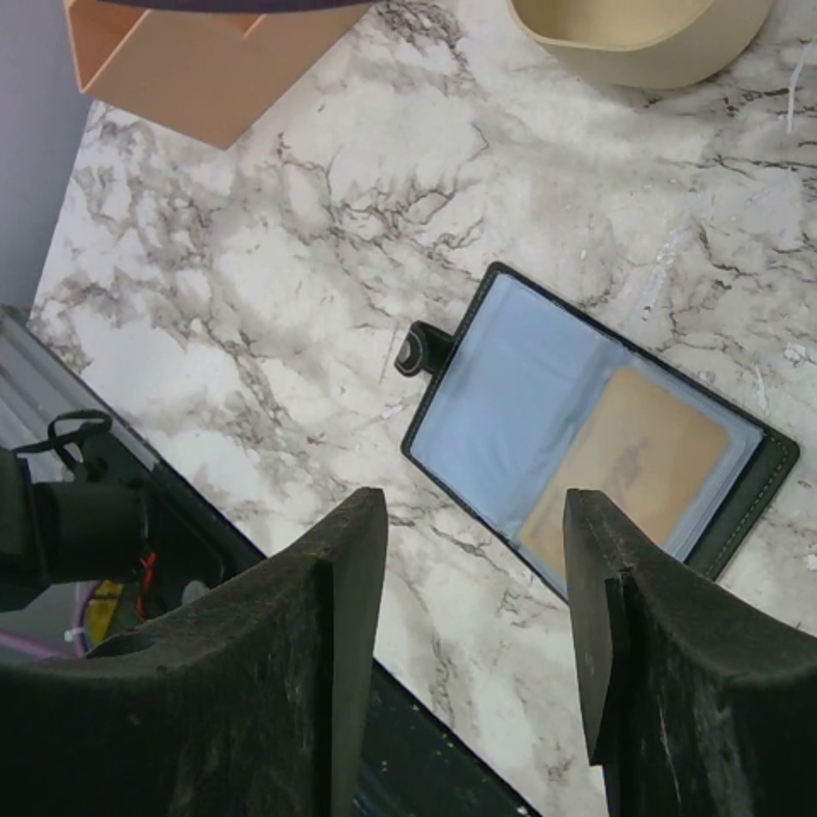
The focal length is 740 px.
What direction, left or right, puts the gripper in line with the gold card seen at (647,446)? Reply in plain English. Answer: To center on the gold card seen at (647,446), the arm must translate right.
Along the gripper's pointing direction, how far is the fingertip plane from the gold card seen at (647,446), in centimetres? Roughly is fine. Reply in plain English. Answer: Measured along the approach axis, the fingertips are short of the gold card seen at (647,446) by 9 centimetres.
